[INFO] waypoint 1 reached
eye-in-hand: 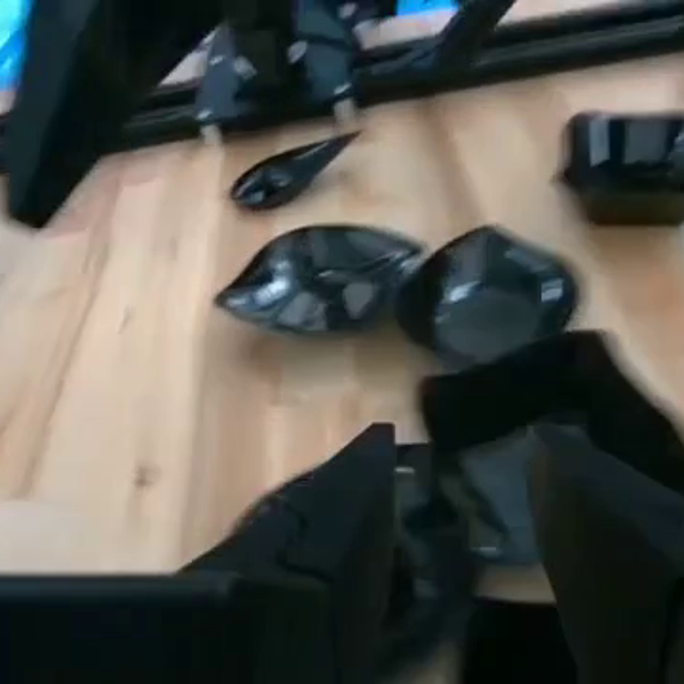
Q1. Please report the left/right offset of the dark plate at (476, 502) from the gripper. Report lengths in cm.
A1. 1.6 centimetres to the right

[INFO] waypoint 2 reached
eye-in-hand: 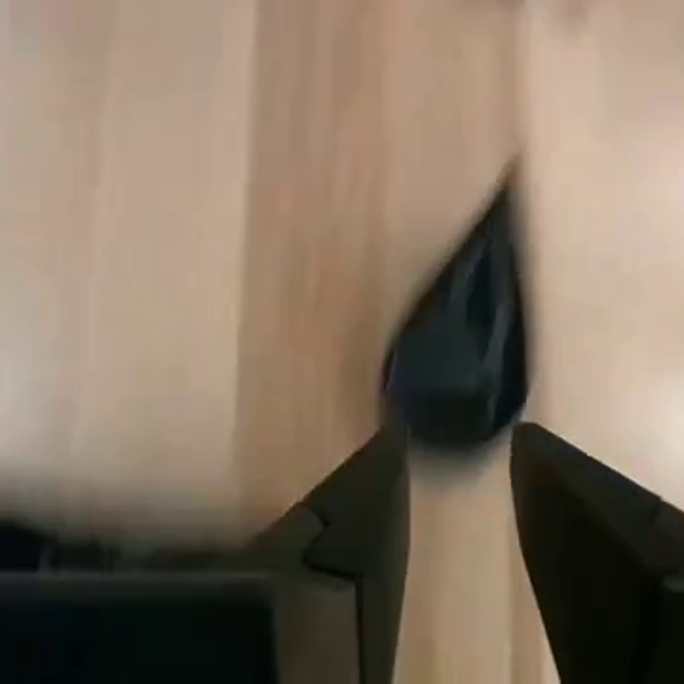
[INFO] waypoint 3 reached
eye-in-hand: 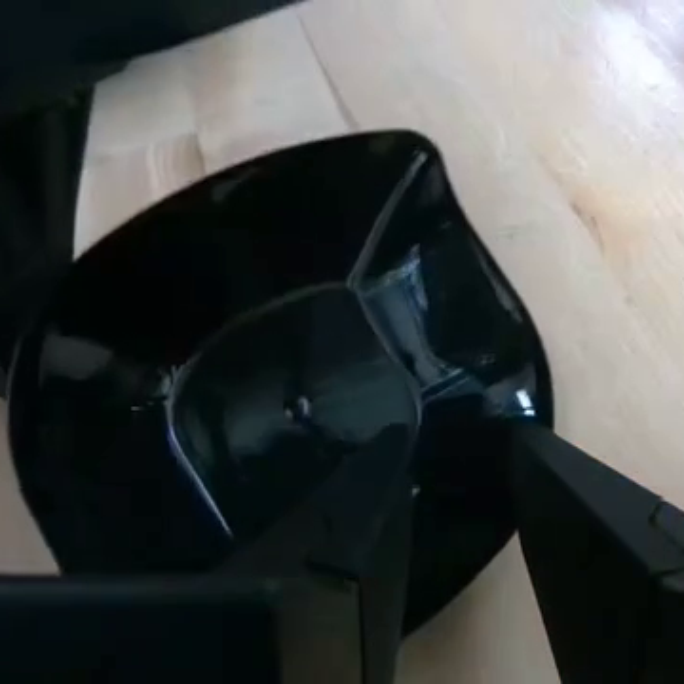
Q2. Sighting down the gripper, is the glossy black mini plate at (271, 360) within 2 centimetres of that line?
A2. no

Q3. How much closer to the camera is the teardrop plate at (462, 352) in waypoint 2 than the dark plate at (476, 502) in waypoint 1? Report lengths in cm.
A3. 4.6 centimetres

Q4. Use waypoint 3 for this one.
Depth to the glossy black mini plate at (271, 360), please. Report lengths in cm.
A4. approximately 13.1 centimetres

